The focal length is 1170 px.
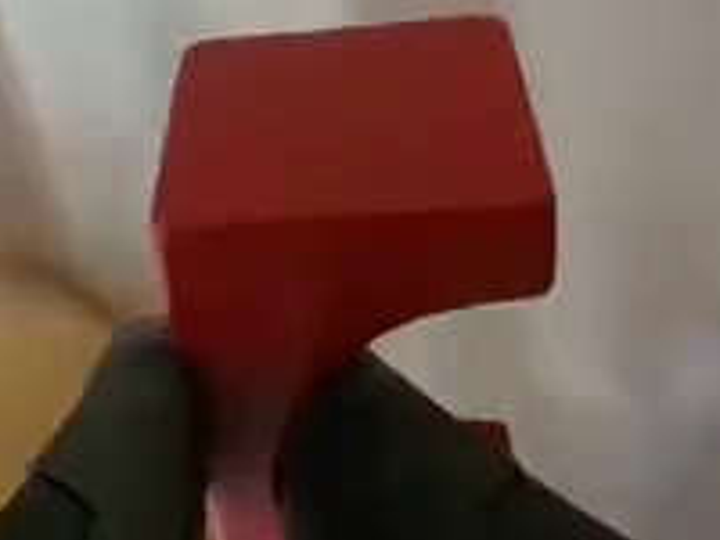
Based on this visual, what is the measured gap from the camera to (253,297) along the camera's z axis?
0.300 ft

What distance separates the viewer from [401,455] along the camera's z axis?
0.083 meters

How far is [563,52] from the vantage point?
24.4 centimetres

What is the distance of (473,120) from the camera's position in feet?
0.318

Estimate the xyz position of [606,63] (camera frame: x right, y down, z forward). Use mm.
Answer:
(47, -41, 243)

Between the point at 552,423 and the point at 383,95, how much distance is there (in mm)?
209

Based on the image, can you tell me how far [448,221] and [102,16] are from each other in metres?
0.210

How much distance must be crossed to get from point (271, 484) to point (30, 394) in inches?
7.92

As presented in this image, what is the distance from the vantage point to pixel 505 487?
0.258 ft

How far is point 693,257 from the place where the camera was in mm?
260

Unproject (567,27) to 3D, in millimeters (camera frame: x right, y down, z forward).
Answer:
(40, -48, 241)

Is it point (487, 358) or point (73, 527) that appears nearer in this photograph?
point (73, 527)

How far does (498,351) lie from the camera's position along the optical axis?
29.3cm

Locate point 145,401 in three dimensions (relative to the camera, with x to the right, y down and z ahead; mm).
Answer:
(-16, 10, 88)

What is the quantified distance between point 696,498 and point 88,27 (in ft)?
0.600

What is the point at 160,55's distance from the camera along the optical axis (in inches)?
10.93

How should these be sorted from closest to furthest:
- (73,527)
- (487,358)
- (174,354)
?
1. (73,527)
2. (174,354)
3. (487,358)

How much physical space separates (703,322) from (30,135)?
17.2cm

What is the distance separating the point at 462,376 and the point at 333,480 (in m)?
0.218

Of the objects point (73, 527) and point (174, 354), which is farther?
point (174, 354)

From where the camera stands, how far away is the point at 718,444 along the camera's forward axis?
28.5 cm

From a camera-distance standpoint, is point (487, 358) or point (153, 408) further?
point (487, 358)

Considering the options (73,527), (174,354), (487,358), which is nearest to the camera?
(73,527)
